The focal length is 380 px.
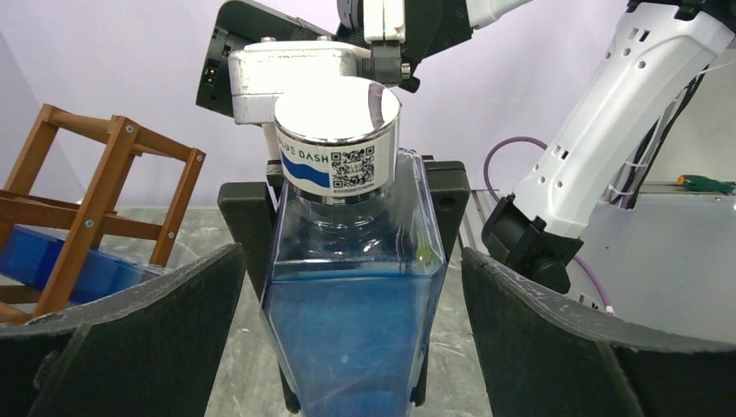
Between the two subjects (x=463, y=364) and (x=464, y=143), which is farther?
(x=464, y=143)

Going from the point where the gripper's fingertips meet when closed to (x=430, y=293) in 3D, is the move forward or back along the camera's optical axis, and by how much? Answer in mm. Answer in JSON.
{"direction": "back", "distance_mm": 35}

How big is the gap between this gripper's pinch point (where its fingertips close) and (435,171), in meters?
0.055

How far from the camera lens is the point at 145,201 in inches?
29.06

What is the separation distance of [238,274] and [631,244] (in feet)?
2.021

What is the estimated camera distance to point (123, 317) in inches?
3.04

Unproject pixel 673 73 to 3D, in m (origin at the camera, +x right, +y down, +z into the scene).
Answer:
(0.233, -0.104, 0.281)

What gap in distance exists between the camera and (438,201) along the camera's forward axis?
16.6cm

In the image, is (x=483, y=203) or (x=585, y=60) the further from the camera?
(x=483, y=203)

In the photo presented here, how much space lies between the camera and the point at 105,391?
71mm

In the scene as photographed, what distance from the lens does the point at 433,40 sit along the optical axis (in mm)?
226

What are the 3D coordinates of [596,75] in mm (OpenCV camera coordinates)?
(199, -117, 321)

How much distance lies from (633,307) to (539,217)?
0.234 metres

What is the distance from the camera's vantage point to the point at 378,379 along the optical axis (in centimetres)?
14.6

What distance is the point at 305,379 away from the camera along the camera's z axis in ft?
0.472

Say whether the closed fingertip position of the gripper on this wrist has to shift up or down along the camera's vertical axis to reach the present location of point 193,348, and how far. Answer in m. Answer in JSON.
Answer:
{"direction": "down", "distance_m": 0.022}

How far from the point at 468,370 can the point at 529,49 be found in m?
0.459

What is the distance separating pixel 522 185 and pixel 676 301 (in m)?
0.290

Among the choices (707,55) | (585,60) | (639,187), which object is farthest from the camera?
(639,187)

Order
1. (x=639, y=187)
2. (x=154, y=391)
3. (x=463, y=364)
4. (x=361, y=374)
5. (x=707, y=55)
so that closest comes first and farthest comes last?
(x=154, y=391) < (x=361, y=374) < (x=707, y=55) < (x=463, y=364) < (x=639, y=187)

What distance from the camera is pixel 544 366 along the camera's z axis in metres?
0.080

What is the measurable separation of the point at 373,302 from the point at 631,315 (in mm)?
475

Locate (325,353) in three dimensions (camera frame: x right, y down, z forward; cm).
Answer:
(-1.5, 5.0, 13.1)

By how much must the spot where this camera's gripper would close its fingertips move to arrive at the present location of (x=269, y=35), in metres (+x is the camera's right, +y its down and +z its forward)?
(-0.047, -0.113, 0.054)

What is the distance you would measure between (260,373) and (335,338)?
322mm

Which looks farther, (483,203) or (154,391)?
(483,203)

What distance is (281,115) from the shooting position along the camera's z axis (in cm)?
9.4
